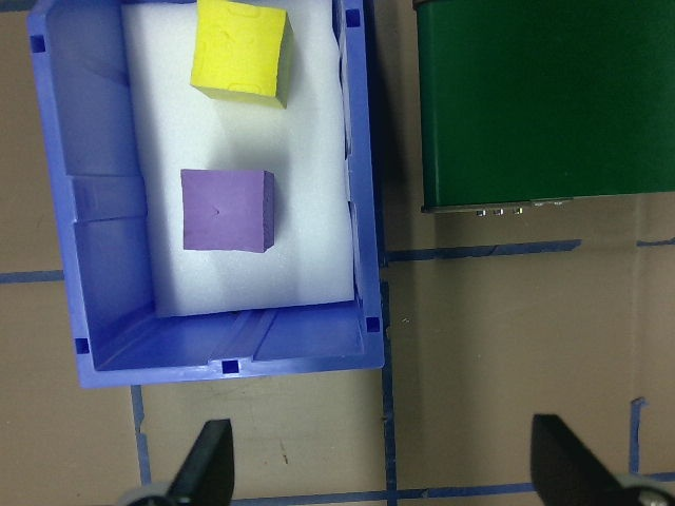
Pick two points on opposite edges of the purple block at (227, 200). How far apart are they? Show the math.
True size ≈ 5.7 cm
Opposite edges: (227, 171), (227, 249)
Apparent size = 249 − 171 = 78 px
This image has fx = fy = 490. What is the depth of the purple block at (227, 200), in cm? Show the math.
Distance from the camera = focal length × true size ÷ apparent size = 490 × 5.7 ÷ 78 = 35.8 cm
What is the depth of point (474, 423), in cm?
47.7
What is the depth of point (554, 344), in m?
0.464
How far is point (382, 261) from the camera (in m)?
0.451
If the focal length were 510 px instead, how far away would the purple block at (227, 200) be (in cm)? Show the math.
Distance from the camera = focal length × true size ÷ apparent size = 510 × 5.7 ÷ 78 = 37.3 cm
